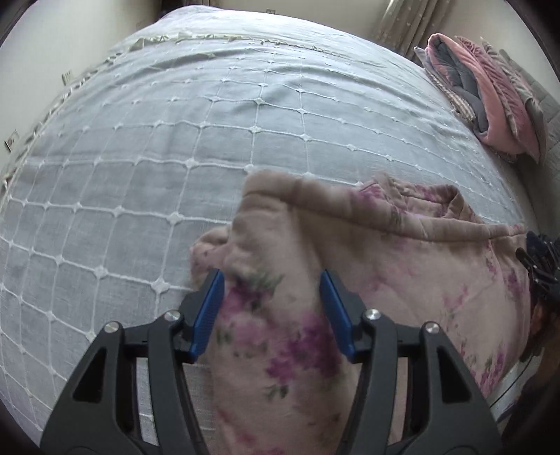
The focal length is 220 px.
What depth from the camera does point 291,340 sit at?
0.364 feet

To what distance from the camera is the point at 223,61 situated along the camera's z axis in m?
0.356

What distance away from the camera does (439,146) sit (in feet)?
1.178

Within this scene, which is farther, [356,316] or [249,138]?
[249,138]

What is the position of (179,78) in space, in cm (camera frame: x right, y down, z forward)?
(-17.3, -26.6, 30.4)

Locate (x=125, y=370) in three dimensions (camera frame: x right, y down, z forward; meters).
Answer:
(-0.054, 0.055, 0.050)

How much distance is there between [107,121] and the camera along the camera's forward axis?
0.235 meters

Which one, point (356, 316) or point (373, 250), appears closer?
point (356, 316)

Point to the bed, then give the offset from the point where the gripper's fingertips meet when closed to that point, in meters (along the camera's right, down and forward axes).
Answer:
(174, 139), offset (-0.124, -0.138, 0.106)

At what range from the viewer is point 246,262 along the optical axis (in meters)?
0.130

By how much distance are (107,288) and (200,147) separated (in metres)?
0.190

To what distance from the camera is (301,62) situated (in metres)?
0.381

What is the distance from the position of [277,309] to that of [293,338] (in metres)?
0.020

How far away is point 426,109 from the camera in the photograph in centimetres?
46.2

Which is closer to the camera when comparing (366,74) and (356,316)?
(356,316)

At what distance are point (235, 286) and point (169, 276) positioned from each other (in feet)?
0.282

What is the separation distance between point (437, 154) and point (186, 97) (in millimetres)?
492

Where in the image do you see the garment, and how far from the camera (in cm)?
(350, 280), 15.5 cm

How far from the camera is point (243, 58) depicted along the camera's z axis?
1.195ft
